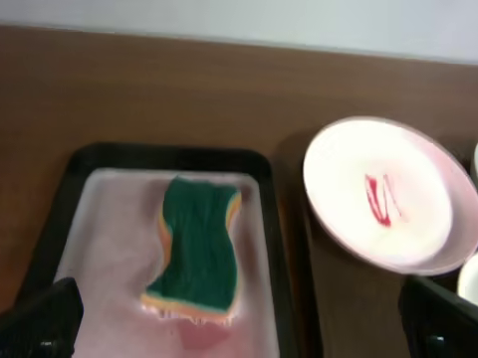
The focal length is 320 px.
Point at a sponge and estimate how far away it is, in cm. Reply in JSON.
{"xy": [197, 248], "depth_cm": 25.9}
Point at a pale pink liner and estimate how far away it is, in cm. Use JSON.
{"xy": [108, 248], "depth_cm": 27.9}
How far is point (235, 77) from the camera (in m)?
0.49
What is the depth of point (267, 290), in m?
0.27
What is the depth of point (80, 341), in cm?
23.0
